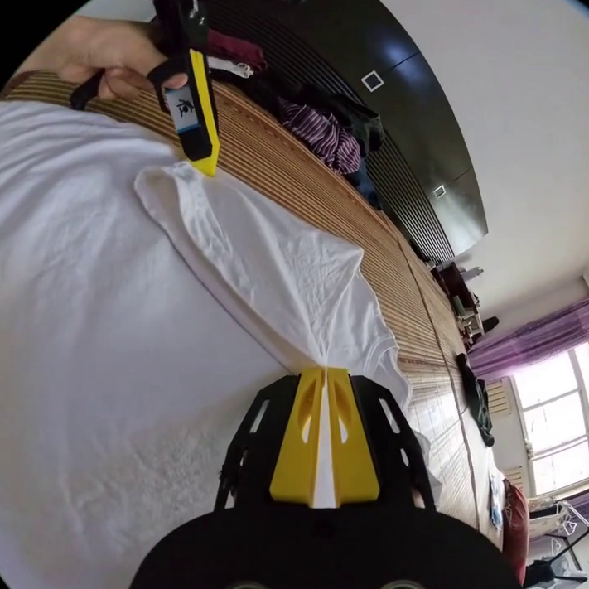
Of the spot at pixel <354, 258> and the spot at pixel <441, 188>, the one nearer the lens is the spot at pixel <354, 258>.
In camera coordinates, the spot at pixel <280, 238> has a depth of 299 mm.
From the camera's viewpoint, the closer of the spot at pixel <487, 296> and the spot at pixel <308, 141> is the spot at pixel <308, 141>.
The distance between the lens and the spot at pixel <266, 228> is 282 mm.
From the look of it, the spot at pixel <498, 359> is 2968 mm from the camera.
The direct distance between the spot at pixel <354, 258> and the spot at pixel <266, 228> works out to 222 mm.
The distance of the spot at pixel <308, 141> from the spot at pixel <487, 296> is about 3550 mm.
distance from the spot at pixel <441, 188> to the spot at pixel <280, 238> is roughly 1605 mm
